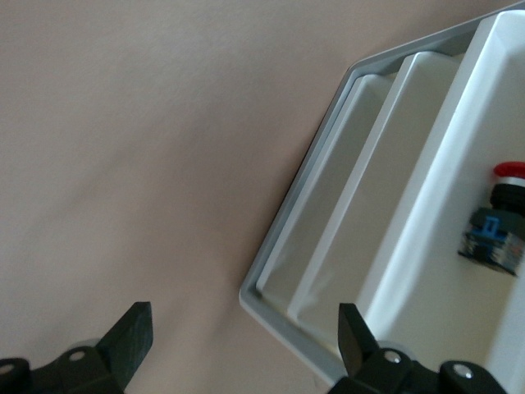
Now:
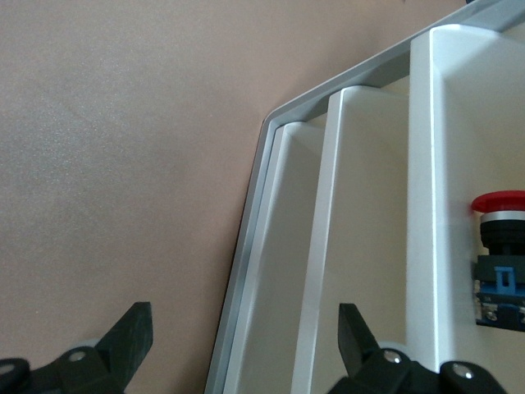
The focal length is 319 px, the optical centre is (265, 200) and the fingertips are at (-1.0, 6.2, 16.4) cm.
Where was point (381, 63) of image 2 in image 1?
[455, 35]
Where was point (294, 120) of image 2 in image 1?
[373, 72]
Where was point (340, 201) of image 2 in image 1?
[384, 144]
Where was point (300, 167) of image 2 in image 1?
[367, 113]
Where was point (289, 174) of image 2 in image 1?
[356, 117]
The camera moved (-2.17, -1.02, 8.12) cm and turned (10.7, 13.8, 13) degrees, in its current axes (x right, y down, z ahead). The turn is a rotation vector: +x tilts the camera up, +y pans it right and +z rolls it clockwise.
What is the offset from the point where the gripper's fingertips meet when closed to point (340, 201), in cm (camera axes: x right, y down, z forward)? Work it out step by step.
Match in image 1: (384, 144)
Lens distortion: small
With the camera's turn undone = (384, 144) rotated by (-10.7, -13.8, -13) degrees = (293, 190)
Shift in x = 293 − 340 = -47 px
Pixels from centre = 293 − 265 = 28 px
Depth = (focal length × move right − pixels from centre × move ahead) ÷ shift = (319 × (-2.17) − 28 × 8.12) ÷ (-47) = (-692.23 − 227.36) ÷ (-47) = -919.59 ÷ (-47) = 19.6 cm
Right of the camera = (x − centre x) × depth ÷ focal length = (340 − 265) × 19.6 ÷ 319 = 4.6 cm
Down from the camera = (y − centre y) × depth ÷ focal length = (201 − 200) × 19.6 ÷ 319 = 0.1 cm
Offset = (right, down, depth) − fingertips = (4.6, 0.1, 19.6) − (-1.0, 6.2, 16.4) = (5.6, -6.1, 3.2) cm
If I closed now, would that point be between the fingertips? no
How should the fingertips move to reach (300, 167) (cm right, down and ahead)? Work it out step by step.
Match in image 1: (367, 113)
Lens distortion: small
With the camera's turn undone = (367, 113) rotated by (-10.7, -13.8, -13) degrees = (271, 166)
Shift in x = 271 − 300 = -29 px
Pixels from centre = 271 − 265 = 6 px
Depth = (focal length × move right − pixels from centre × move ahead) ÷ shift = (319 × (-2.17) − 6 × 8.12) ÷ (-29) = (-692.23 − 48.72) ÷ (-29) = -740.95 ÷ (-29) = 25.6 cm
Right of the camera = (x − centre x) × depth ÷ focal length = (300 − 265) × 25.6 ÷ 319 = 2.8 cm
Down from the camera = (y − centre y) × depth ÷ focal length = (167 − 200) × 25.6 ÷ 319 = -2.6 cm
Offset = (right, down, depth) − fingertips = (2.8, -2.6, 25.6) − (-1.0, 6.2, 16.4) = (3.8, -8.8, 9.2) cm
If I closed now, would that point be between the fingertips? no
